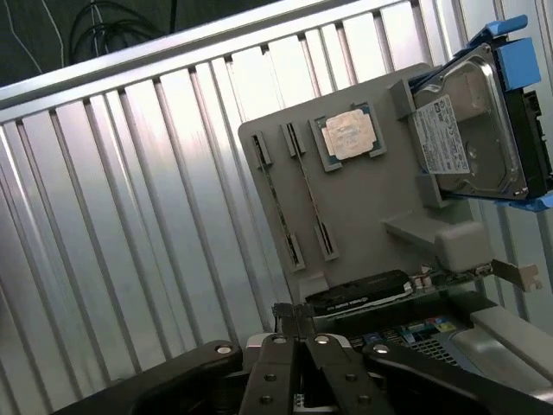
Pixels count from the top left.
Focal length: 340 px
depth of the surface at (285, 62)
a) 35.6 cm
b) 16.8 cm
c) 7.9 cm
a
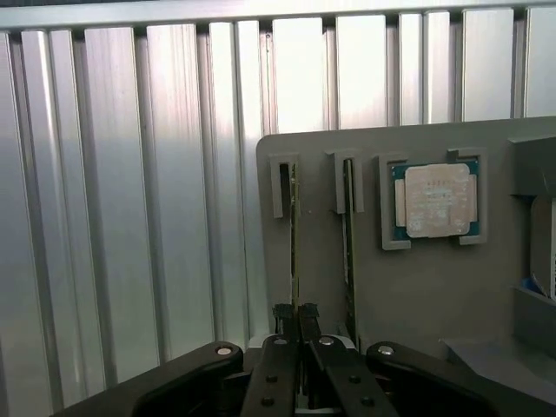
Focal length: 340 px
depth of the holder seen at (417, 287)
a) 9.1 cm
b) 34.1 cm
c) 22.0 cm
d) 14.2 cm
c
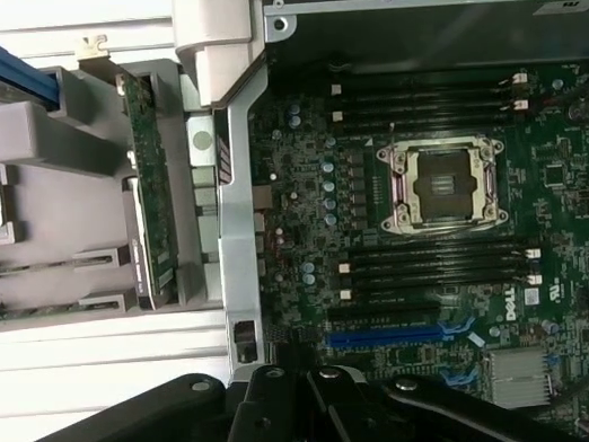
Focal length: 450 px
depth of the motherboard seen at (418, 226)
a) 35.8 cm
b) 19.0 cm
a
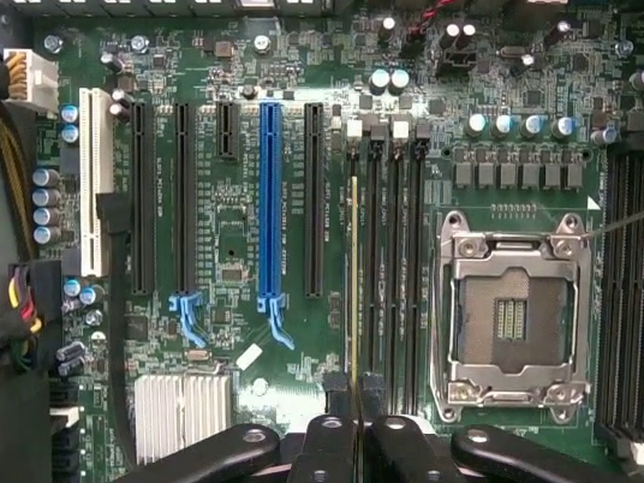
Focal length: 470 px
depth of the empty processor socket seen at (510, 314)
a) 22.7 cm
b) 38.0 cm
a
